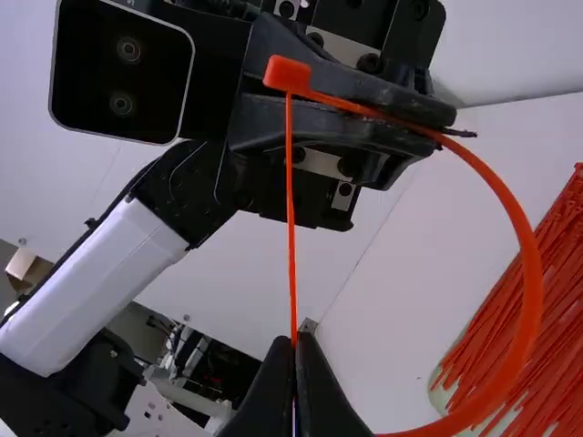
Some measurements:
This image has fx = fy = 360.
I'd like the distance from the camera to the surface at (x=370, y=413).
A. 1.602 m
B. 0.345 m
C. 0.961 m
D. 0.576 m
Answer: D
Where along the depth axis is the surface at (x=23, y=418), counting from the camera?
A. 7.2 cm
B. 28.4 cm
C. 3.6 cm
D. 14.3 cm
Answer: B
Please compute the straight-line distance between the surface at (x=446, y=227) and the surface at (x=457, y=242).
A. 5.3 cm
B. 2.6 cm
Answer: A
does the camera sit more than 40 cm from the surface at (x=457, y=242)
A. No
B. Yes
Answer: B
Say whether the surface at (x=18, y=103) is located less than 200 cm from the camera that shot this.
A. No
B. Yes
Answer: B
